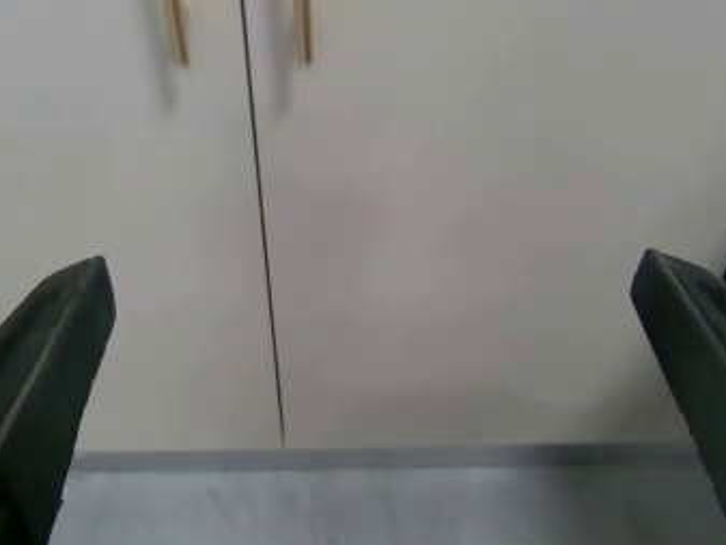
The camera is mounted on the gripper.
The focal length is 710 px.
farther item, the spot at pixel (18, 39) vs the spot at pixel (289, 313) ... The spot at pixel (289, 313).
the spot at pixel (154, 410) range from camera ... 71.2 cm.
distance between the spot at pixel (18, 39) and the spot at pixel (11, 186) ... 12.0 cm.
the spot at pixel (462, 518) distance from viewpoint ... 77.9 cm.
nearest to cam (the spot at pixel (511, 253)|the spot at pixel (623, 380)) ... The spot at pixel (511, 253).
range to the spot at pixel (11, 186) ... 54.4 cm.
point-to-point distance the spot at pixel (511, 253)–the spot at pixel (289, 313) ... 20.3 cm.
